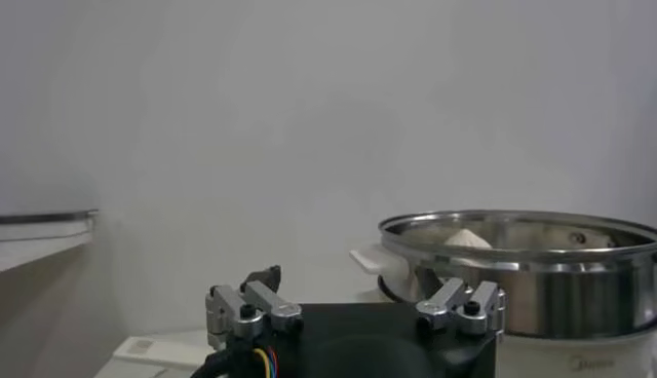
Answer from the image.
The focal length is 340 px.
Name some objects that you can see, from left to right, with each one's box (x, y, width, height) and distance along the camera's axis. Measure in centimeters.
1. white plastic device: [114, 337, 101, 34]; 41.2 cm
2. stainless steel steamer pot: [379, 211, 278, 128]; 26.6 cm

